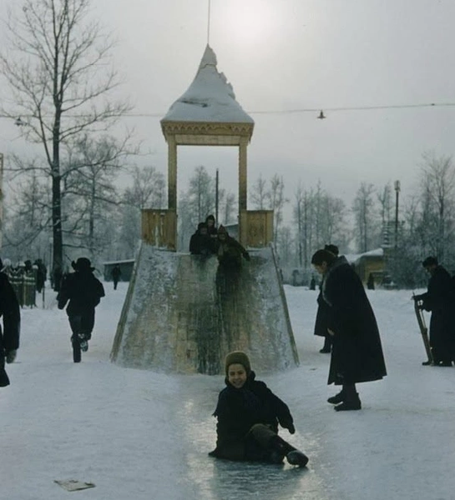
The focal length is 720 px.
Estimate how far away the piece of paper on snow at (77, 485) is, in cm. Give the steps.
Endpoints: (56, 484), (95, 484)
Real span ≈ 27.0 cm
Span in pixels = 95 - 56 = 39 px
Distance from the camera = focal length * real span / span in pixels = 720 * 27.0 / 39 = 498.5 cm
